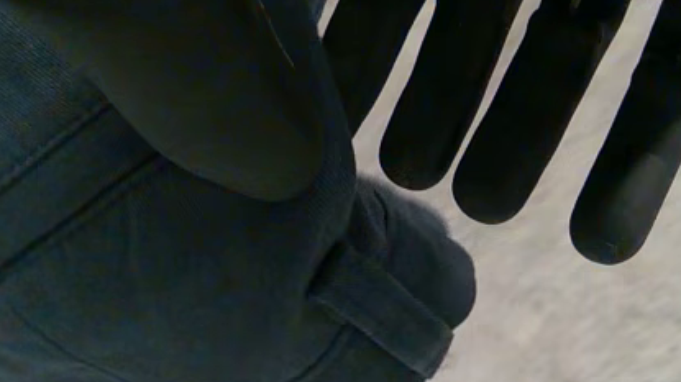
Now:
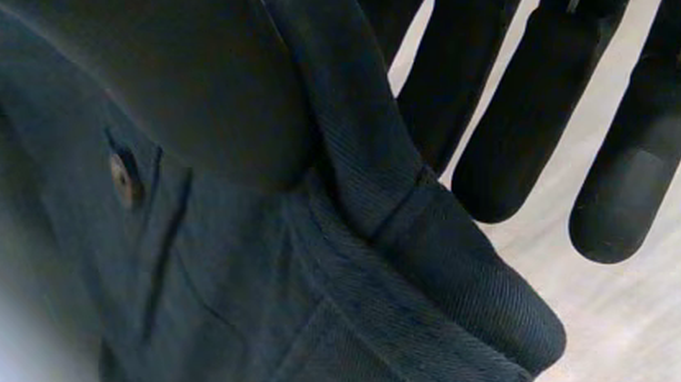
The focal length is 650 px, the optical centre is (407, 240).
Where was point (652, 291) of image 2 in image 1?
[545, 291]
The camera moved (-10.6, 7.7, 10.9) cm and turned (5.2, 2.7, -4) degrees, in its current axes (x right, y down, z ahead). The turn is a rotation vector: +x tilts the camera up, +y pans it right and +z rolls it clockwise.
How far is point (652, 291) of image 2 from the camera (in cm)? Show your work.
Match in image 1: (545, 291)
Lens distortion: small
With the camera's turn undone = (545, 291) rotated by (-5.2, -2.7, 4) degrees = (509, 359)
Disparity in x = 509 − 652 = -143 px
Pixels from centre = 509 − 407 = 102 px
Depth = (focal length × move right − pixels from centre × move ahead) ÷ disparity = (650 × (-10.6) − 102 × 10.9) ÷ (-143) = (-6890 − 1111.8) ÷ (-143) = -8001.8 ÷ (-143) = 56.0 cm
